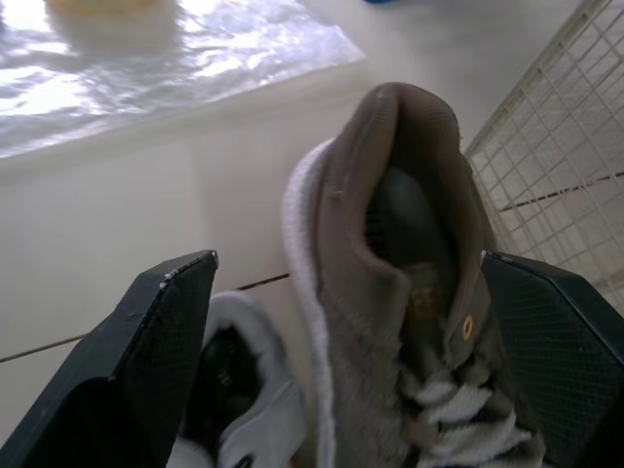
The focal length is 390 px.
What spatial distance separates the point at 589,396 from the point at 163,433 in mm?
73

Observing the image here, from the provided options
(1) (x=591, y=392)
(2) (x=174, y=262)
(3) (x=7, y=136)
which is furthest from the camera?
(3) (x=7, y=136)

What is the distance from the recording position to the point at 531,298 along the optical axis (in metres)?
0.080

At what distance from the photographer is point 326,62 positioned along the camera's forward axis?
0.928 ft

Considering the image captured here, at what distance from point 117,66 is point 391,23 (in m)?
0.214

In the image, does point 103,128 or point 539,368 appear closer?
point 539,368

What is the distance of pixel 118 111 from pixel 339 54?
6.36 inches

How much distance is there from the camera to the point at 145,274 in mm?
76

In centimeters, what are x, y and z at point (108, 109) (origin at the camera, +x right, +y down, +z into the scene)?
(-13.1, -7.9, 24.2)

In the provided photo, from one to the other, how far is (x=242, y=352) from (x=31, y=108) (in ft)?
0.676

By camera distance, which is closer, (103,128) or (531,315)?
(531,315)

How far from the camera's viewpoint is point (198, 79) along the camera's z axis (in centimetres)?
26.2

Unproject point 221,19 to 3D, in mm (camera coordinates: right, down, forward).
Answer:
(-70, -159, 285)

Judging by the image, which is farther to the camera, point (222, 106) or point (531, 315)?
point (222, 106)

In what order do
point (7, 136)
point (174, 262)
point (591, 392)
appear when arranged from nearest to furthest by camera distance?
point (591, 392) < point (174, 262) < point (7, 136)

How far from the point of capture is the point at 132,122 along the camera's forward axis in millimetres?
242

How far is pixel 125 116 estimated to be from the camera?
0.243 meters

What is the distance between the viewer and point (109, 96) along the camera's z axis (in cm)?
24.6

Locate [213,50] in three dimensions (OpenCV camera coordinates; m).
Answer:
(-0.073, -0.131, 0.273)

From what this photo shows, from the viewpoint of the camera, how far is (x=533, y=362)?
0.078 metres

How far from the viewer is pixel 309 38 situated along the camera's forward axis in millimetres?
290

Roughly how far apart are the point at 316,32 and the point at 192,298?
0.271 m

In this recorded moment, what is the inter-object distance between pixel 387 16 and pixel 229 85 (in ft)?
0.506
